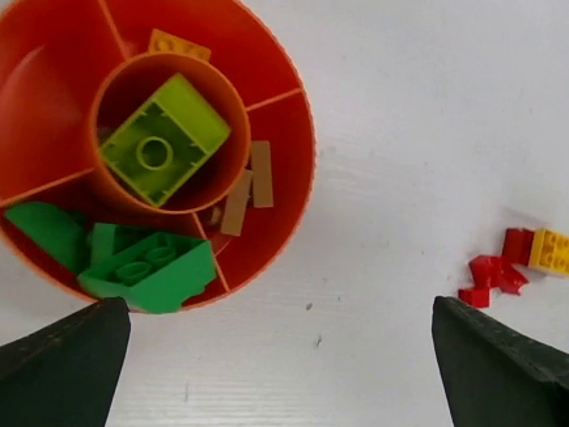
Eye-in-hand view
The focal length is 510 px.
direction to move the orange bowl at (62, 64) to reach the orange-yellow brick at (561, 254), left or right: right
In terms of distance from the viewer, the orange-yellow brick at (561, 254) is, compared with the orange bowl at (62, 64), farther.
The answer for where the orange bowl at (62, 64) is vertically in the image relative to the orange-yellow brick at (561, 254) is up.
